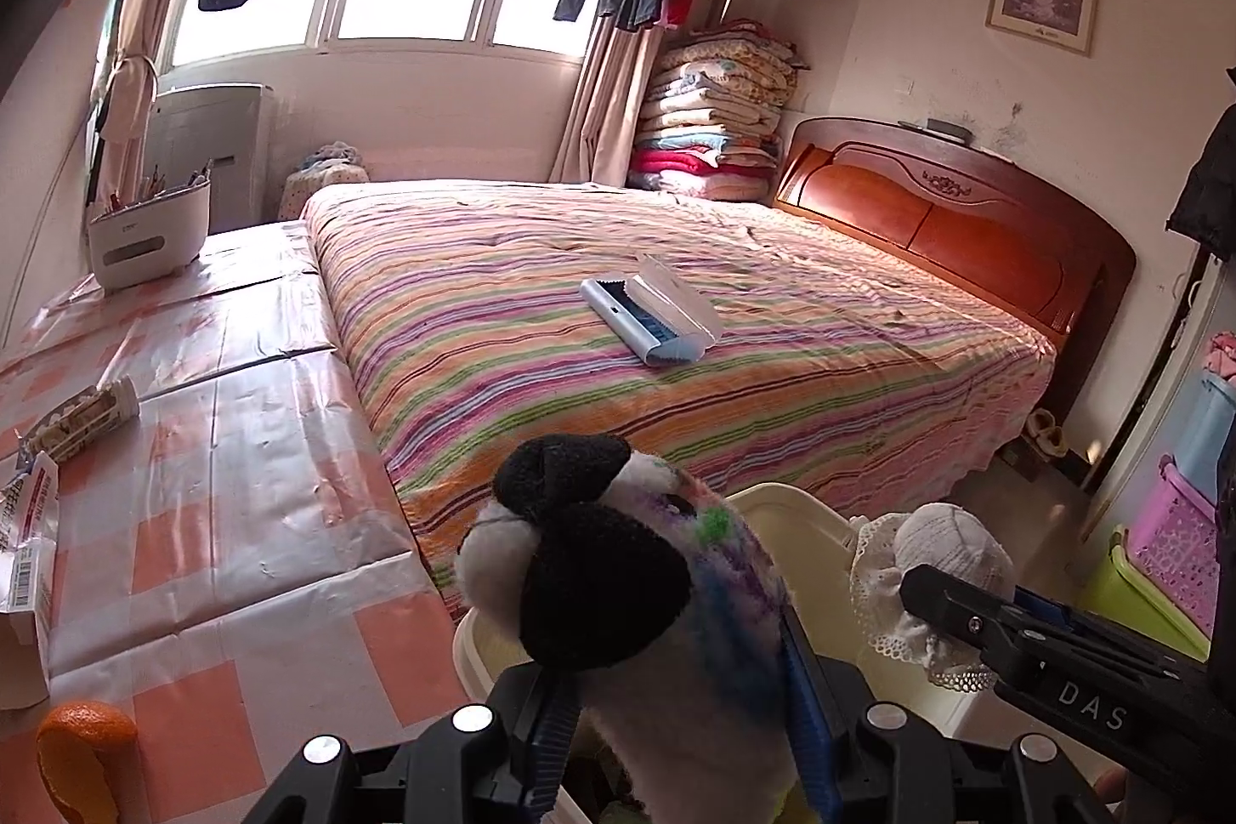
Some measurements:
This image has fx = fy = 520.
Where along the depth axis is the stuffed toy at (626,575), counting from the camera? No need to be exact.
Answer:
Roughly 9 centimeters from the viewpoint.
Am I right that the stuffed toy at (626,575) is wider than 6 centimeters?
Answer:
No.
